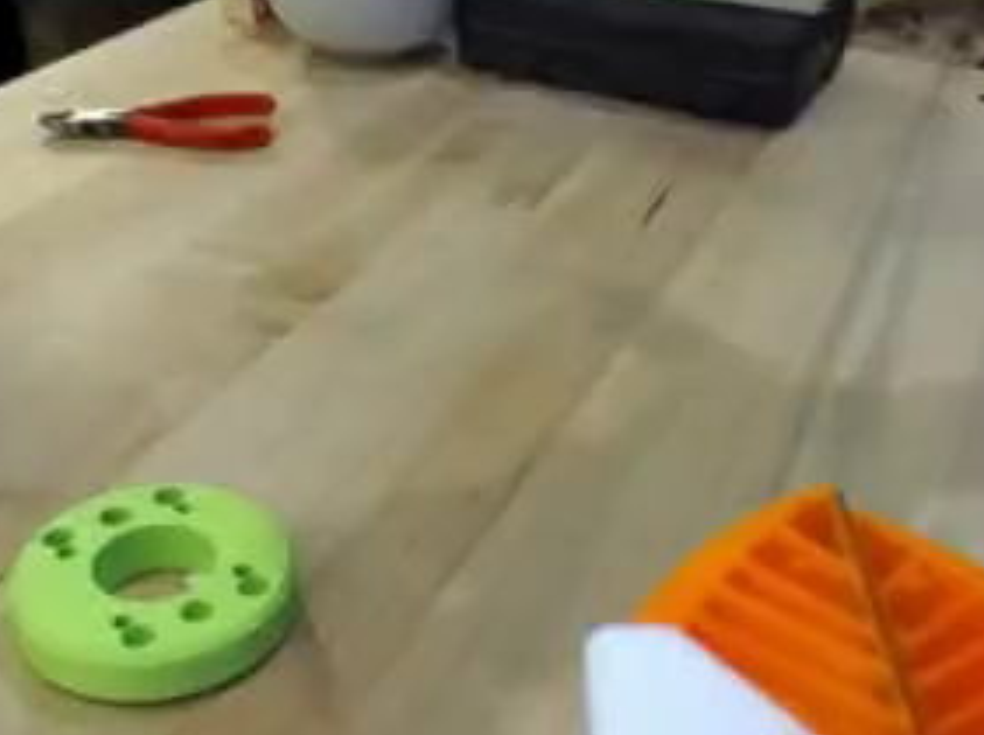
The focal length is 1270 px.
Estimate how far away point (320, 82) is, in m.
0.83
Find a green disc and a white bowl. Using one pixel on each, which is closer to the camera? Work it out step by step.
Green disc: pixel (120, 645), depth ~ 37.2 cm
White bowl: pixel (369, 12), depth ~ 81.3 cm
Compare the depths: 37.2 < 81.3
Closer to the camera: green disc
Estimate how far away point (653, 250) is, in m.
0.65
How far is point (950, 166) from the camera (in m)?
0.76
